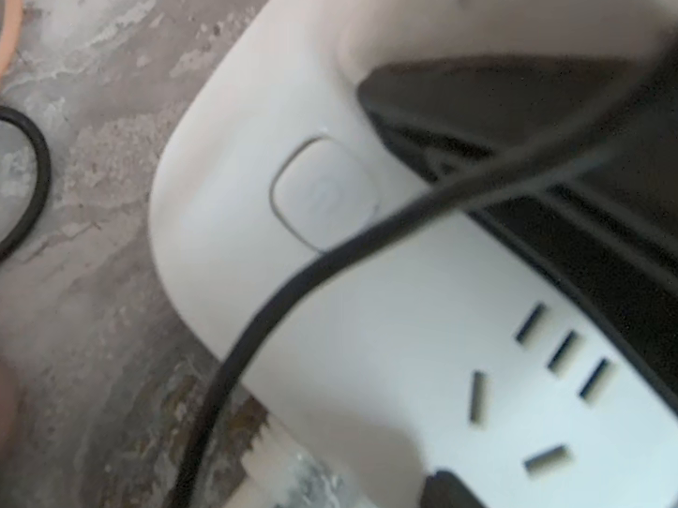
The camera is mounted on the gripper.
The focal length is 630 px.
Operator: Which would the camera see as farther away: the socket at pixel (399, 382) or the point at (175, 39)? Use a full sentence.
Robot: Comparing how far the socket at pixel (399, 382) and the point at (175, 39) are from the camera, the farther is the point at (175, 39).
